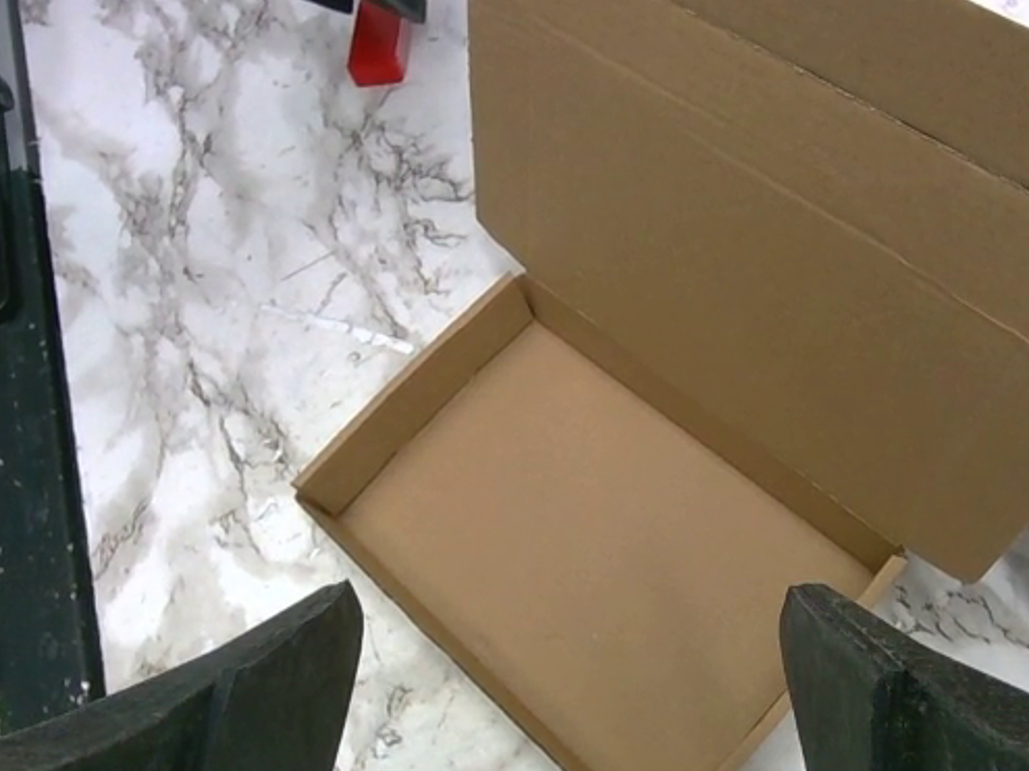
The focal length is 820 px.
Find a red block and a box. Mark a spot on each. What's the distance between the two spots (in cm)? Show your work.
Red block: at (379, 52), depth ≈ 44.5 cm
Box: at (822, 327), depth ≈ 25.1 cm
Offset across the image ≈ 27.0 cm
Depth offset = 44.5 - 25.1 = 19.4 cm
Distance = √(offset across the image² + depth offset²) = √(27.0² + 19.4²) = 33.2 cm
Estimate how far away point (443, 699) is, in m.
0.324
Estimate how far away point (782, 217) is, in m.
0.239
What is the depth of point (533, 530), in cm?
34.2
